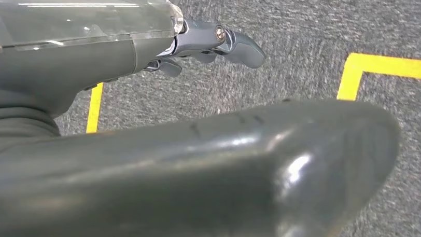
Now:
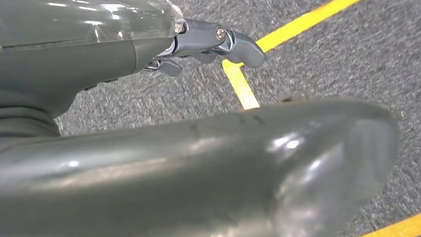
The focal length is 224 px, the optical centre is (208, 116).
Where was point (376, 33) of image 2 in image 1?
out of view
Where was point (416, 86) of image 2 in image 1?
out of view
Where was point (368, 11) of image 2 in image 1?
out of view
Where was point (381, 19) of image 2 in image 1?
out of view
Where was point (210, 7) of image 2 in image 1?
out of view
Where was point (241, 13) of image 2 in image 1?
out of view
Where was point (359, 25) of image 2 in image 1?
out of view
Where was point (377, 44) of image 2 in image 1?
out of view
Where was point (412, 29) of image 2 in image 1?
out of view
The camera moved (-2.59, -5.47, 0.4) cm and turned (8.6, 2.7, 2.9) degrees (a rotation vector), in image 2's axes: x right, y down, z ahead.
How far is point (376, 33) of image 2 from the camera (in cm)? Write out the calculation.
Same point in image 1: out of view, so can't triangulate
Depth ≈ 49.4 cm
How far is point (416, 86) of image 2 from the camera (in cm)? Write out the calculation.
Same point in image 1: out of view, so can't triangulate
Depth ≈ 47.3 cm
